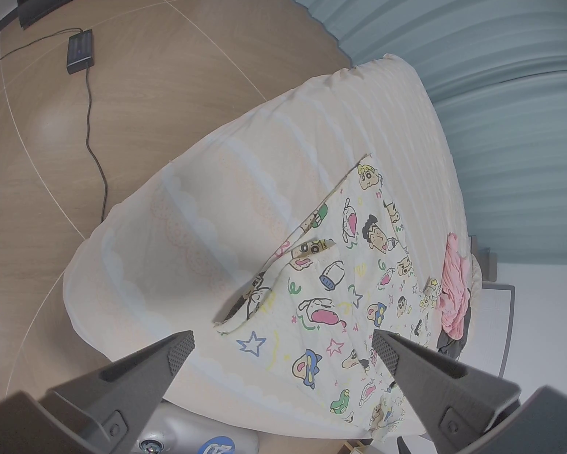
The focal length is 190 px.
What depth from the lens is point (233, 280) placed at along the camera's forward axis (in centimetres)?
15.6

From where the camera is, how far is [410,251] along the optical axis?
1.203 ft

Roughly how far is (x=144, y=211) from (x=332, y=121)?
265 mm

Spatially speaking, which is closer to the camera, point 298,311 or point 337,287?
point 298,311

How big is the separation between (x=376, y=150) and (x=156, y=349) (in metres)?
0.393

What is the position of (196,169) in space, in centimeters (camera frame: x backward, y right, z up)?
(-16.2, -7.9, 5.3)

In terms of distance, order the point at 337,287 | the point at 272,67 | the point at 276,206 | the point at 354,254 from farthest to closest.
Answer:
the point at 272,67 → the point at 354,254 → the point at 337,287 → the point at 276,206

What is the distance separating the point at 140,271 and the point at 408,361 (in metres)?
0.173

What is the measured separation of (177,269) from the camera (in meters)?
0.134

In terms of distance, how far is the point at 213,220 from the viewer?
156 mm

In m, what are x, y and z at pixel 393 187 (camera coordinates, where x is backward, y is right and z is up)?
(-0.342, 0.217, 0.081)

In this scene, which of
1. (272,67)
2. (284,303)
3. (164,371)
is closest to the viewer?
(164,371)

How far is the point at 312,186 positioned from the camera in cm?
21.9

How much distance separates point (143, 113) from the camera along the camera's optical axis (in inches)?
18.28

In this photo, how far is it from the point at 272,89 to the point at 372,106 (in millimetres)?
588

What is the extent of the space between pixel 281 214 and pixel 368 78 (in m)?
0.451

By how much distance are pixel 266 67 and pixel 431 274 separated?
3.477ft

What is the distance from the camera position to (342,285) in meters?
0.222

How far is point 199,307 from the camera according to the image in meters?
0.137

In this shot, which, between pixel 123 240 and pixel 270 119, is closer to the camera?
pixel 123 240

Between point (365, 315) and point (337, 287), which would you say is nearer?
point (337, 287)

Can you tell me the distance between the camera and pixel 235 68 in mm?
654

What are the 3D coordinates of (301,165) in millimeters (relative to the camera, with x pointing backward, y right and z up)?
(-215, 21, 71)
